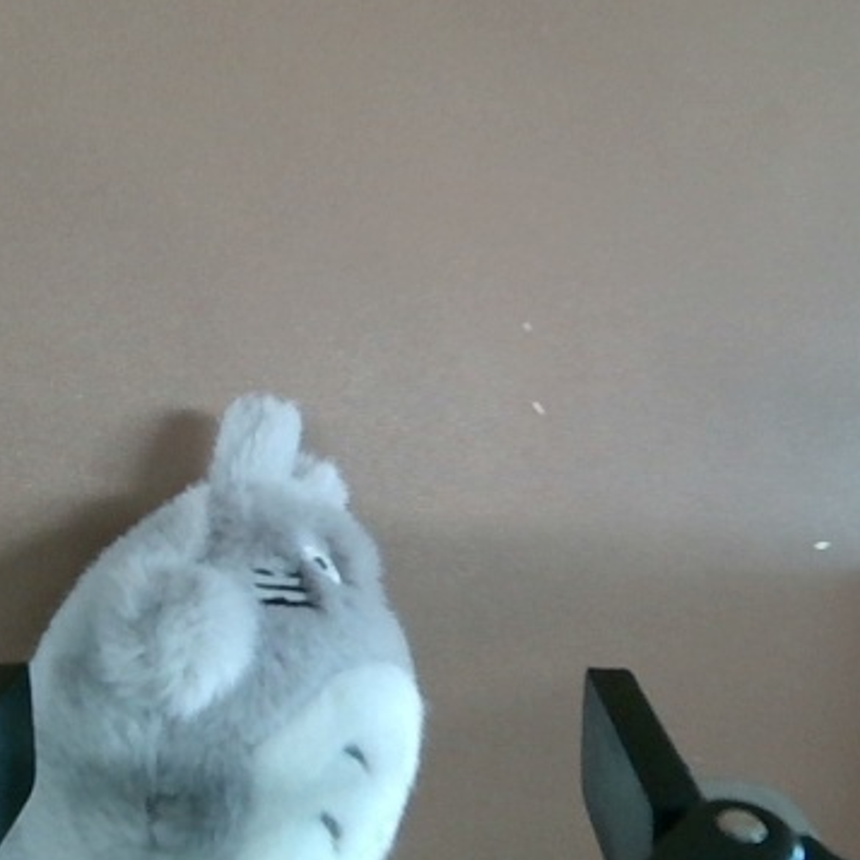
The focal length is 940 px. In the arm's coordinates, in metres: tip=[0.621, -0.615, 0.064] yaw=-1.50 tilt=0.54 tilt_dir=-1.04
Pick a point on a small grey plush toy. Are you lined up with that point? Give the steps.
Small grey plush toy: at (227, 707)
Where the gripper would land: (308, 722)
Offset right in the picture ≈ -0.017 m
Offset up in the picture ≈ 0.005 m
Picture right, in the arm's axes = (cos(yaw), sin(yaw)) = (cos(-1.50), sin(-1.50)) = (0.071, -0.997)
Picture up, in the arm's axes = (-sin(yaw), cos(yaw)) = (0.997, 0.071)
Move = offset right * picture right + offset up * picture up = -0.017 * (0.071, -0.997) + 0.005 * (0.997, 0.071) = (0.004, 0.017) m
Target = tip + move = (0.621, -0.615) + (0.004, 0.017) = (0.625, -0.598) m
Distance to move = sqrt(0.004^2 + 0.017^2) = 0.017 m
Lined up (within 0.02 m)? 0.017 < 0.02, so yes
